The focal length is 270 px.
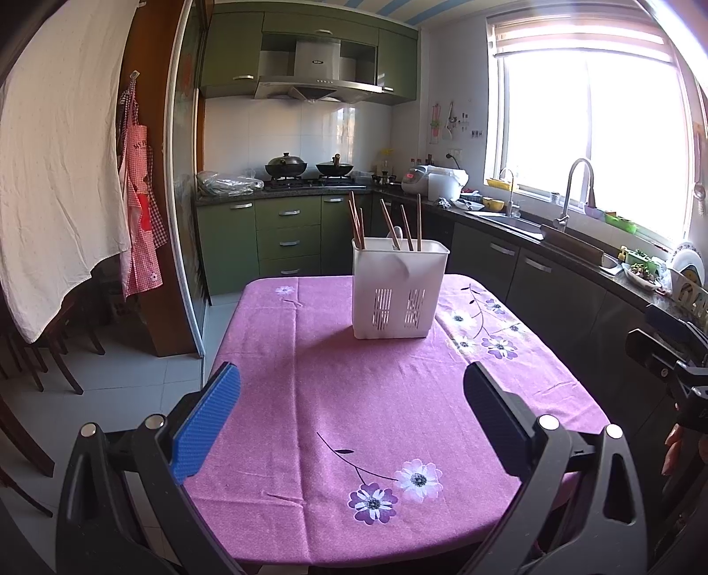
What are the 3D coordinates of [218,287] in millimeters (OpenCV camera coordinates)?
(-987, -16, 1853)

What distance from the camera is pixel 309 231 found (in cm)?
194.1

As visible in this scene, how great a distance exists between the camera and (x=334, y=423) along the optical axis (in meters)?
0.299

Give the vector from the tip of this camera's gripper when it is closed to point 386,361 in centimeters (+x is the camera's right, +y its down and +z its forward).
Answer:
(5.4, 7.5, 27.6)

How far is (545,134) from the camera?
3.843ft

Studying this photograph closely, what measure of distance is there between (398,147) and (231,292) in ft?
6.384

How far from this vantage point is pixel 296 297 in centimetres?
57.6

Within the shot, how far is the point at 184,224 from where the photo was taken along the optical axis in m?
1.299

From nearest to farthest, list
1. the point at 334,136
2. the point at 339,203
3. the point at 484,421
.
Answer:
1. the point at 484,421
2. the point at 339,203
3. the point at 334,136

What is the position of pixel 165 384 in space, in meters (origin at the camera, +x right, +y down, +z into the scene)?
(-0.988, 0.503, 1.135)

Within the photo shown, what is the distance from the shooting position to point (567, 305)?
0.749m

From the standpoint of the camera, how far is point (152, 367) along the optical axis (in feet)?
4.012

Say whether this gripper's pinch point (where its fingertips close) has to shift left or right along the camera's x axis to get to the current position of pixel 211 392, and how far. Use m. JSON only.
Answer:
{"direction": "left", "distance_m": 0.051}

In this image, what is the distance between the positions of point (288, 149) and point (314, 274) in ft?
3.636

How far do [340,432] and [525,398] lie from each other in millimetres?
276

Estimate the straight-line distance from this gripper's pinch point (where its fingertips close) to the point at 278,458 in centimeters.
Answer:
20.6

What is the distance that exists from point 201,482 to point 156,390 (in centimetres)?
127.7

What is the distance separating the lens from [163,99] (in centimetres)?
76.8

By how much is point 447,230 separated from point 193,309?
1.439m

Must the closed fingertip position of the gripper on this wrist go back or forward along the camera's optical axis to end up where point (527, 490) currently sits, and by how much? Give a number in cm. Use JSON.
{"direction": "back", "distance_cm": 9.0}

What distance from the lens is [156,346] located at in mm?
1279

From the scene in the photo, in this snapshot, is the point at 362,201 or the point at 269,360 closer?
the point at 269,360

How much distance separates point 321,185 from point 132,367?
1796 mm

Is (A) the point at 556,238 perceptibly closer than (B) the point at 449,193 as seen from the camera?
Yes

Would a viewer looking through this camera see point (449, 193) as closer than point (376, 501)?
No

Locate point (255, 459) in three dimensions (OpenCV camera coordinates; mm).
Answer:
(-105, 185, 243)

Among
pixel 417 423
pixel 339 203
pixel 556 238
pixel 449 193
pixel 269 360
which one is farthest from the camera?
pixel 339 203
